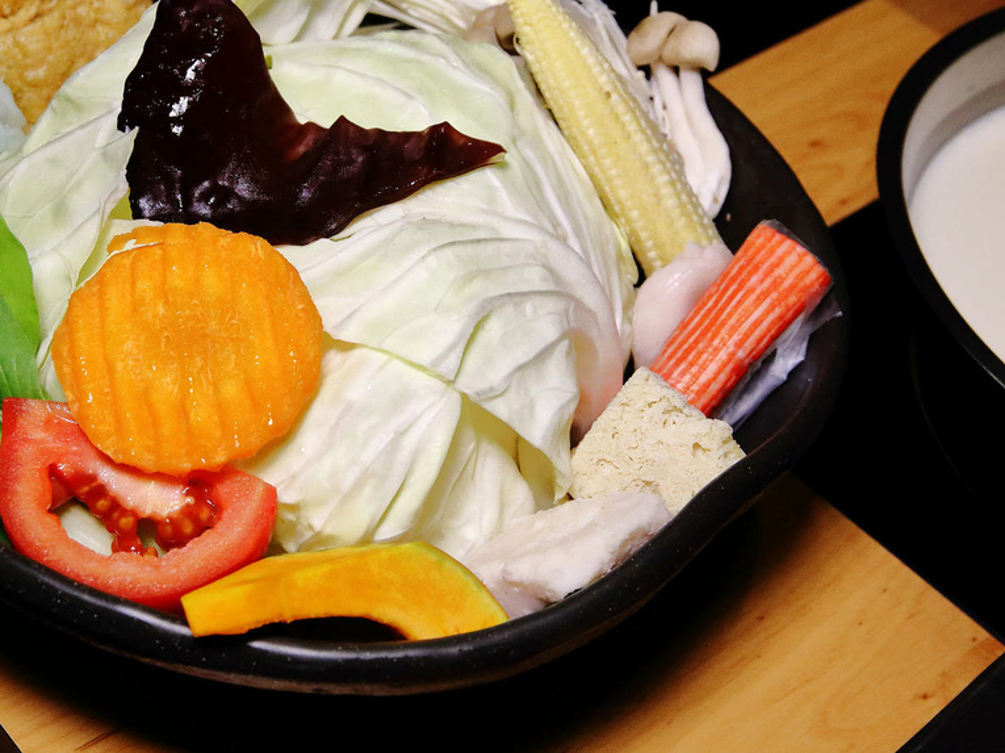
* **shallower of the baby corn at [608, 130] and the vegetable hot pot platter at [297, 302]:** vegetable hot pot platter
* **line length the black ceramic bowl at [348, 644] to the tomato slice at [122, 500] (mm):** 57
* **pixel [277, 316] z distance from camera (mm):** 299
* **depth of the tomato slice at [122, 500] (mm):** 294
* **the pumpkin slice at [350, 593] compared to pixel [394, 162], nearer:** pumpkin slice at [350, 593]
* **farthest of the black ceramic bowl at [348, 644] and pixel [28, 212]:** pixel [28, 212]
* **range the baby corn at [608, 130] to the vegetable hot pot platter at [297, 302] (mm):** 106
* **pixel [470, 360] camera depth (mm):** 308
